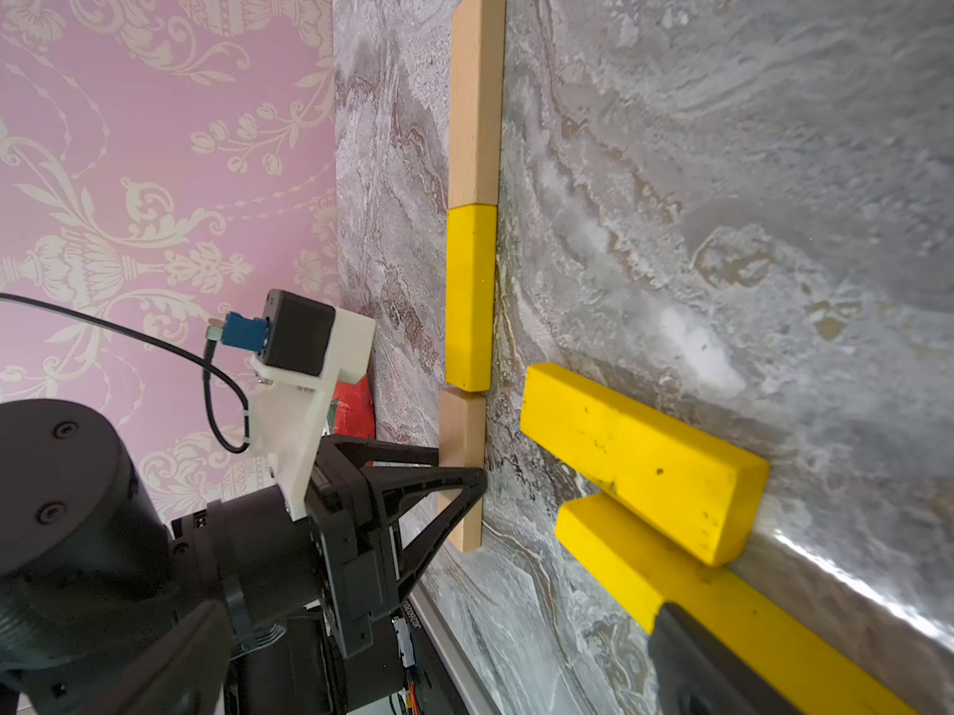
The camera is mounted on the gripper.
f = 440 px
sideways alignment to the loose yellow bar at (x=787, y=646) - 9 cm right
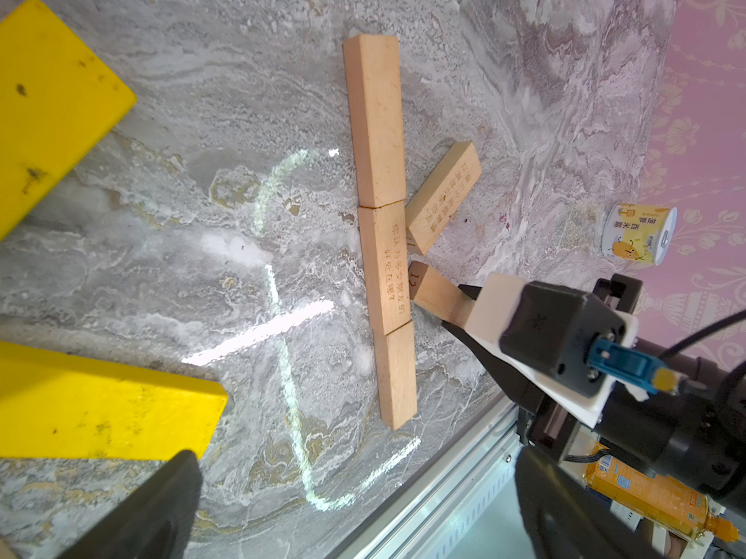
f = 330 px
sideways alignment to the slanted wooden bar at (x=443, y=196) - 5 cm right
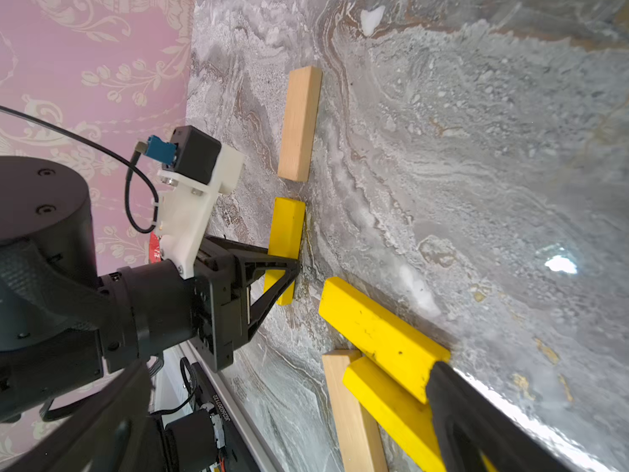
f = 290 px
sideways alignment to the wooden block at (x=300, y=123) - 1 cm right
